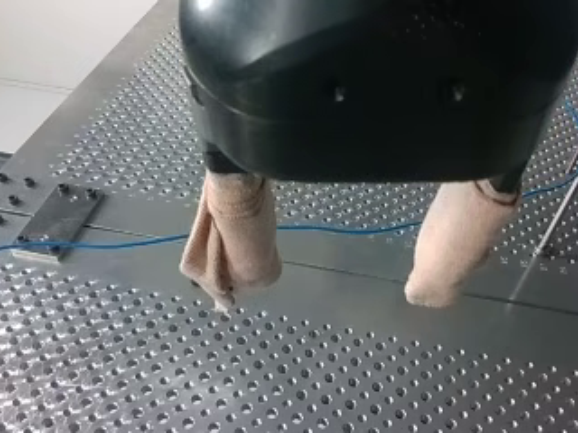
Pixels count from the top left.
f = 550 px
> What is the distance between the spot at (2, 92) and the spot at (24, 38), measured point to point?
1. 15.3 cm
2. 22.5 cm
2
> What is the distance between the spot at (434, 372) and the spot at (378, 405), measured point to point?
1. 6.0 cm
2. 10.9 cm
1
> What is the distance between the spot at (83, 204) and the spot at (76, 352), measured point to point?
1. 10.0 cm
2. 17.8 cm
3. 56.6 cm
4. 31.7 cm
2
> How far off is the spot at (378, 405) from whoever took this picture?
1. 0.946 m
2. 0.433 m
2
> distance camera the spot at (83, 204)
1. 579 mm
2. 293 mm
1
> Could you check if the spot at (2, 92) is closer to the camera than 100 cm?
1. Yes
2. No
2
